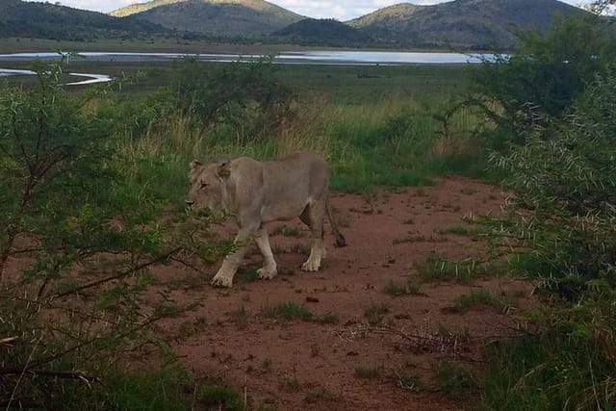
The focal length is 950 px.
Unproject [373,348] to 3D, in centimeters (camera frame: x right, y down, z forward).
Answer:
(49, 107, 709)

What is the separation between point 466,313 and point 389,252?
9.19ft

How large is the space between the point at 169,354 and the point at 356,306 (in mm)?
3071

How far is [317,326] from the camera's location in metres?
7.73

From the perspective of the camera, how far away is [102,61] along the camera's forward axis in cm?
4641

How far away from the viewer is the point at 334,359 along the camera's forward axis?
6871 millimetres

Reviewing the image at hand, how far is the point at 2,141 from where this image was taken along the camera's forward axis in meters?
6.07

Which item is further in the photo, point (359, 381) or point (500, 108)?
point (500, 108)

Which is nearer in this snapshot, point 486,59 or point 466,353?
point 466,353

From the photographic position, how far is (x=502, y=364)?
6184mm

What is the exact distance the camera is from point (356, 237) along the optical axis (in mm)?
11648

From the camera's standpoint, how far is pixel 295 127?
1741 centimetres

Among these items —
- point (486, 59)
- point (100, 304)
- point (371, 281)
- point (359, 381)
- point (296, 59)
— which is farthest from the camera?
point (296, 59)

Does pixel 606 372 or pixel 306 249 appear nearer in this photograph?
pixel 606 372

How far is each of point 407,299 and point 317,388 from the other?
2.47m

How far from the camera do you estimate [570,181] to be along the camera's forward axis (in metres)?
6.15

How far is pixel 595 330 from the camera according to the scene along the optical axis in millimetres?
5316

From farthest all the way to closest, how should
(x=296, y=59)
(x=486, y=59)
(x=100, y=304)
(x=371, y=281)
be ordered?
(x=296, y=59)
(x=486, y=59)
(x=371, y=281)
(x=100, y=304)

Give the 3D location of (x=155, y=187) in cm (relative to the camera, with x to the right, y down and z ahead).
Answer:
(-212, -25, 1317)

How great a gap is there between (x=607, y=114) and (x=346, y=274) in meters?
3.80

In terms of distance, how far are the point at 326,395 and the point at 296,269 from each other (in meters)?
3.91

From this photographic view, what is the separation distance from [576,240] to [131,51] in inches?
2462

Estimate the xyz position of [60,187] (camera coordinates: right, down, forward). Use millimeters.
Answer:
(-1609, -119, 6164)
